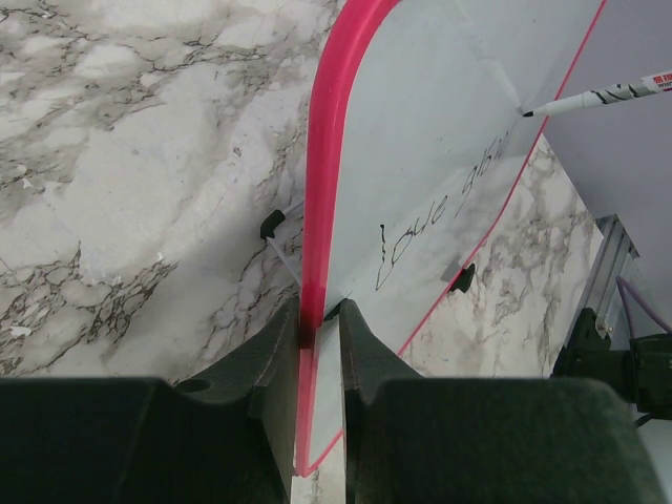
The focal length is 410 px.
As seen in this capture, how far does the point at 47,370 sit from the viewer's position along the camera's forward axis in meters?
0.228

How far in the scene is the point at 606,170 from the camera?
0.643 metres

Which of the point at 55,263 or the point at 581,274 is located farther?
the point at 581,274

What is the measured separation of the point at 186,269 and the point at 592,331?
545 mm

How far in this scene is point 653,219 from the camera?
658 millimetres

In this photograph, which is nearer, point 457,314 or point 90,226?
point 90,226

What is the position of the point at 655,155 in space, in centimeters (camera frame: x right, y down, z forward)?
(46.0, -14.7, 59.2)

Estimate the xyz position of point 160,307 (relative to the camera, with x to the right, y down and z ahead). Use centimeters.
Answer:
(-11.7, 3.3, 26.7)

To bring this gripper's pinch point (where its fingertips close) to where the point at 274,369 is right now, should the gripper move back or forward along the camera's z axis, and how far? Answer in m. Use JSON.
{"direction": "back", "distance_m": 0.065}

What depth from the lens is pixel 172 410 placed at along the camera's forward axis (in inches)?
1.59

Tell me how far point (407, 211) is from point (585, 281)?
561 millimetres

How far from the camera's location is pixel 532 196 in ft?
1.859

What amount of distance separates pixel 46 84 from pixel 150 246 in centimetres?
11.9

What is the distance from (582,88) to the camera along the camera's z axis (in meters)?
0.592

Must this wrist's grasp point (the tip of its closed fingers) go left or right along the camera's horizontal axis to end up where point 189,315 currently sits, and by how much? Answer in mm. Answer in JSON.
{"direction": "left", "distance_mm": 94}

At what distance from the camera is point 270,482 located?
0.078 m

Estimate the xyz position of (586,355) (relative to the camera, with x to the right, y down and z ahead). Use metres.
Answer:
(0.311, 0.124, 0.513)

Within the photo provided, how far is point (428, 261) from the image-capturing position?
242 mm

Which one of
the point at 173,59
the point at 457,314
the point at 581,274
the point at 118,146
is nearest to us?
the point at 118,146

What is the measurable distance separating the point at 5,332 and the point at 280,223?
187 mm

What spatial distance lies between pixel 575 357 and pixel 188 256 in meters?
0.489

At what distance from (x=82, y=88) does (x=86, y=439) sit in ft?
1.003

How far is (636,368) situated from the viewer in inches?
17.26

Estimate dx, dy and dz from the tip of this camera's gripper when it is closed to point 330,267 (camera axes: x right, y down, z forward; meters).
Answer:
(0.004, -0.016, -0.028)

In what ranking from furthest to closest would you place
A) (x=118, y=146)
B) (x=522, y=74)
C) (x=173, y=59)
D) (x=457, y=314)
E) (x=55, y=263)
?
1. (x=457, y=314)
2. (x=173, y=59)
3. (x=118, y=146)
4. (x=55, y=263)
5. (x=522, y=74)

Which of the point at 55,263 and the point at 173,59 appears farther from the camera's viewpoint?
the point at 173,59

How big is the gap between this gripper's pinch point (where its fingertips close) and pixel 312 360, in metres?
0.019
